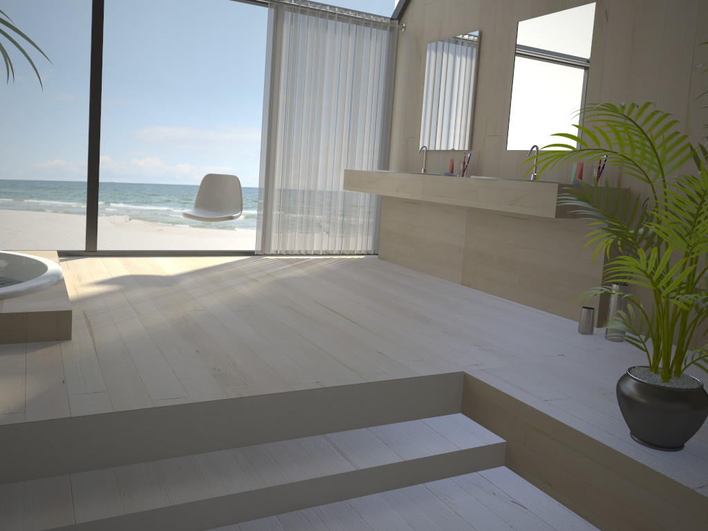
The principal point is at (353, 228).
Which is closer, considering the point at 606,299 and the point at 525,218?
the point at 606,299

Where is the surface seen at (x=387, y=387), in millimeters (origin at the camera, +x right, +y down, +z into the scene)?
(125, 592, 2284)

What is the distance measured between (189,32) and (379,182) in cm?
1133

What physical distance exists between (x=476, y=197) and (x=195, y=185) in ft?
39.5

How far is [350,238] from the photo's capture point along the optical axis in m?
5.45

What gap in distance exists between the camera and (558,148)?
3817mm

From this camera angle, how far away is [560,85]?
3808mm

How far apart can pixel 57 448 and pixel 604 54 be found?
3.31 m

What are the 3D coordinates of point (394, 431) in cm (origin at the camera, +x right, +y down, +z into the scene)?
(15, 74, 224)

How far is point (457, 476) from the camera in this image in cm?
214

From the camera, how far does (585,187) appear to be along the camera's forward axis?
205 cm

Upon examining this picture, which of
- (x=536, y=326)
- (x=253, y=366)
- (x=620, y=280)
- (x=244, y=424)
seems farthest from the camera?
(x=536, y=326)

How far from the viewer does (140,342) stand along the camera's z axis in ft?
8.33

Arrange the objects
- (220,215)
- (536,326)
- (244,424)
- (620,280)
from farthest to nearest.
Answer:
(220,215) > (536,326) > (244,424) > (620,280)

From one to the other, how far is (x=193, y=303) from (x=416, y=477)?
1687 millimetres

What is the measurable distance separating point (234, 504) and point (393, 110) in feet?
14.1

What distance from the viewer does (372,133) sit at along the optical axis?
541 cm

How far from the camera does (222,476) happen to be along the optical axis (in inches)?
72.4

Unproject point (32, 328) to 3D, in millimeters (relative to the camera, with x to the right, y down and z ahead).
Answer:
(-1281, 395, 2436)

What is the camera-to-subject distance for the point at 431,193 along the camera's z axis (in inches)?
161

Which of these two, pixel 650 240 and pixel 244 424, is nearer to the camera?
pixel 650 240

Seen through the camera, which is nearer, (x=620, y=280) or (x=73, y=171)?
(x=620, y=280)

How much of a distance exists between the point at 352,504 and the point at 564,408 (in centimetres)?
80
